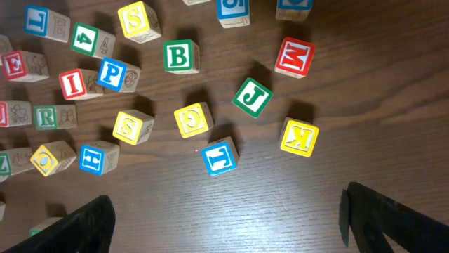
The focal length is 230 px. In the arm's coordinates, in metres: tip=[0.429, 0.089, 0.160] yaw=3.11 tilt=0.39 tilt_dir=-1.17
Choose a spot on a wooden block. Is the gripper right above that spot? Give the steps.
Wooden block: pixel (135, 123)
Where the gripper would land: (248, 146)
Error right in the image ≈ -0.120 m
Error up in the image ≈ 0.026 m
Image right, in the arm's axes = (cos(yaw), sin(yaw)) = (cos(3.11), sin(3.11)) = (-1.000, 0.032)
Image up, in the arm's axes = (-sin(yaw), cos(yaw)) = (-0.032, -1.000)
Move = error right * image right + error up * image up = -0.120 * (-1.000, 0.032) + 0.026 * (-0.032, -1.000) = (0.119, -0.030) m
Target = tip + move = (0.429, 0.089) + (0.119, -0.030) = (0.548, 0.059) m
Length of the move = sqrt(0.119^2 + (-0.030)^2) = 0.123 m
Lined up (within 0.02 m)? 0.123 >= 0.02, so no
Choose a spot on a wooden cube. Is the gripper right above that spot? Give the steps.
Wooden cube: pixel (53, 157)
Where the gripper would land: (248, 146)
Error right in the image ≈ -0.230 m
Error up in the image ≈ -0.017 m
Image right, in the arm's axes = (cos(yaw), sin(yaw)) = (cos(3.11), sin(3.11)) = (-1.000, 0.032)
Image up, in the arm's axes = (-sin(yaw), cos(yaw)) = (-0.032, -1.000)
Move = error right * image right + error up * image up = -0.230 * (-1.000, 0.032) + (-0.017) * (-0.032, -1.000) = (0.231, 0.010) m
Target = tip + move = (0.429, 0.089) + (0.231, 0.010) = (0.660, 0.099) m
Length of the move = sqrt(0.231^2 + 0.010^2) = 0.231 m
Lined up (within 0.02 m)? 0.231 >= 0.02, so no
